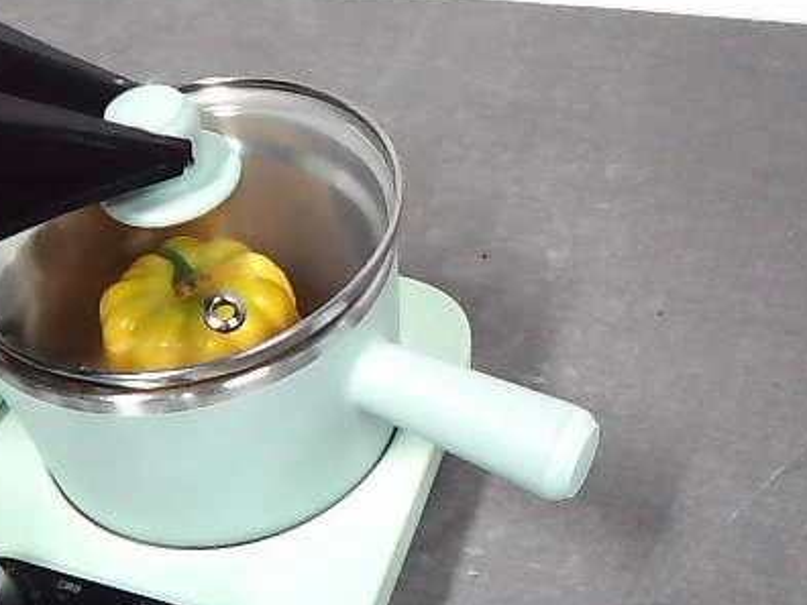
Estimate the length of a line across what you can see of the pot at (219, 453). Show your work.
Physical size ≈ 14.6 cm
Opposite edges: (80, 508), (396, 277)
Apparent size = √((396 − 80)² + (508 − 277)²) = 391 px
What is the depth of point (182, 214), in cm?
30.1
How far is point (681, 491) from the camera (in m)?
0.412
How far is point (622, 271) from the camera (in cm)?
50.7
